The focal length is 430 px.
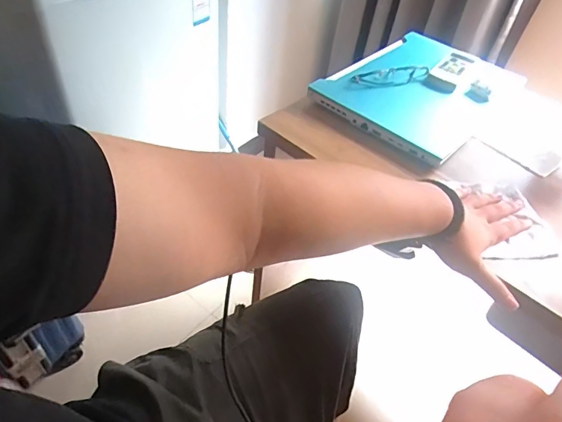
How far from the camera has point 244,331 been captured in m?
0.602

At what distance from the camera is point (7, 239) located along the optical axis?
18.4 centimetres

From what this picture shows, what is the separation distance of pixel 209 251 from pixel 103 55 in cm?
100.2

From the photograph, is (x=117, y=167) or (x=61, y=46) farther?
(x=61, y=46)

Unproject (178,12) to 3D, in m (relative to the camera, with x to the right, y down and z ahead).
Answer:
(-0.247, -0.476, 1.027)

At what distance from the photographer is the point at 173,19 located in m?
1.035

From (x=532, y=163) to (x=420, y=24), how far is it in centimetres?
116.1

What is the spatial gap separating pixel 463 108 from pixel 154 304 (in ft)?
3.104

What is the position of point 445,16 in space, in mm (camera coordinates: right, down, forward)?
(587, -693, 1523)

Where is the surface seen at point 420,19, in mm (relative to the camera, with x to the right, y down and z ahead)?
(530, -729, 1627)

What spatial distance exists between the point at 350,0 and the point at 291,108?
1157 millimetres

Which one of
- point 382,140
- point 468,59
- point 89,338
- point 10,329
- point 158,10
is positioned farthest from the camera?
point 89,338

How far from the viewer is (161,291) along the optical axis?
0.269 metres

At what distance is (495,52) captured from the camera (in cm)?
141.5

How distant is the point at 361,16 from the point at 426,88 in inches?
45.16

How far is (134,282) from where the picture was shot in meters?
0.252

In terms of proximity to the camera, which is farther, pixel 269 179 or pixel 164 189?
pixel 269 179

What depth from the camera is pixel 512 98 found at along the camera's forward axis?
0.739 meters

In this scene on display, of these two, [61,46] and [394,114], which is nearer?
[394,114]

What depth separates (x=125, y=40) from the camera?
109.3 centimetres

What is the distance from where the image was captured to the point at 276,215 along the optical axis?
0.295m

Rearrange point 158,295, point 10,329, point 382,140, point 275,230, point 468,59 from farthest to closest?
point 468,59, point 382,140, point 275,230, point 158,295, point 10,329

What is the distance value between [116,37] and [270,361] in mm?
909
